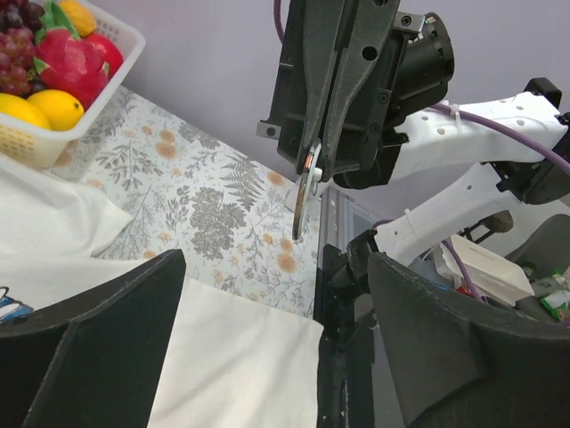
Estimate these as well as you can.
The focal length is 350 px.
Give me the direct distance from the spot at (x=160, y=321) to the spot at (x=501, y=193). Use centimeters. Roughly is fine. 45
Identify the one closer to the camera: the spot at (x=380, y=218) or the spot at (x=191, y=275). spot at (x=191, y=275)
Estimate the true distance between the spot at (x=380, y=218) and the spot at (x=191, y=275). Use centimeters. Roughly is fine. 56
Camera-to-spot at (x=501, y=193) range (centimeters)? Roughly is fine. 43
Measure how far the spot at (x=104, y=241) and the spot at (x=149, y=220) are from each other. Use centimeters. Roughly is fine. 8
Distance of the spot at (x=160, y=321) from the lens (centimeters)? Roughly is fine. 12
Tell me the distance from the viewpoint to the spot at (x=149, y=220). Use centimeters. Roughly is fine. 53
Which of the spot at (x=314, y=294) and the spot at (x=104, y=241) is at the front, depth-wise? spot at (x=104, y=241)
